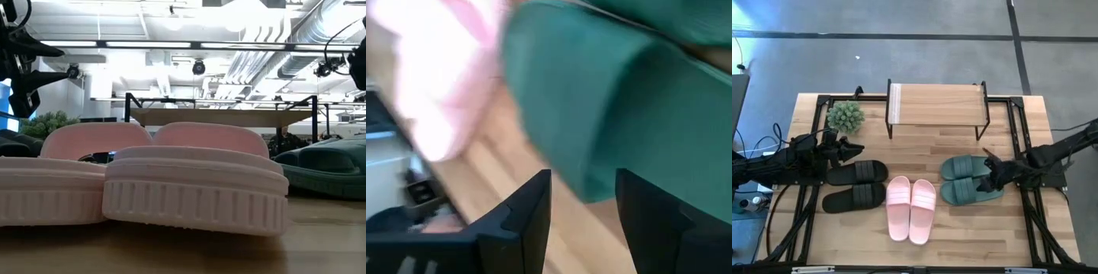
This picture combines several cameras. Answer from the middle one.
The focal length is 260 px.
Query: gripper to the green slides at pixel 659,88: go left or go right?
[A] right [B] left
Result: A
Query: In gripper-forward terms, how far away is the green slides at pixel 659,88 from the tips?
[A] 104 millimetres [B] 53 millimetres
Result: B
